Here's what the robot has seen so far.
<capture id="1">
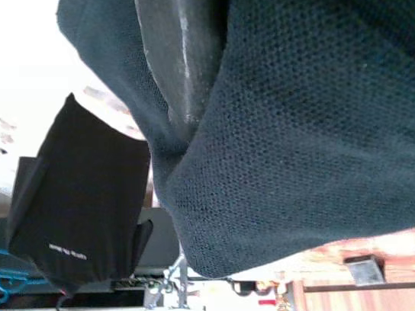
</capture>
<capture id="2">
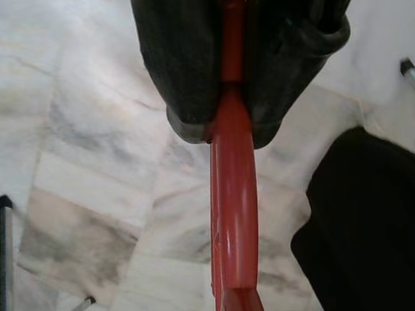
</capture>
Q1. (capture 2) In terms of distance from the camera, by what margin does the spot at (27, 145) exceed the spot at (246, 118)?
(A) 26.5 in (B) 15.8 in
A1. (A) 26.5 in

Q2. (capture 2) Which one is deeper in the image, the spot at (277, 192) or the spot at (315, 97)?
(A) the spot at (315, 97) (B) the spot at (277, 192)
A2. (B) the spot at (277, 192)

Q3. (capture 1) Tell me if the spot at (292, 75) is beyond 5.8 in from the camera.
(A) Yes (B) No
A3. (B) No

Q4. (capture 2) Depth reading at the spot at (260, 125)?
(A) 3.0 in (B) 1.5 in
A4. (A) 3.0 in

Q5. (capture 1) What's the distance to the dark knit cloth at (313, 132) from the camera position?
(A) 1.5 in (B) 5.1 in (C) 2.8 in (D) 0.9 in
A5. (C) 2.8 in

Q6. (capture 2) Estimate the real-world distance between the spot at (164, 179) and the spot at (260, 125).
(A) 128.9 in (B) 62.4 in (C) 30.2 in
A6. (C) 30.2 in

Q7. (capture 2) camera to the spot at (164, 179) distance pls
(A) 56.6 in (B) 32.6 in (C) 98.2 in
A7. (B) 32.6 in

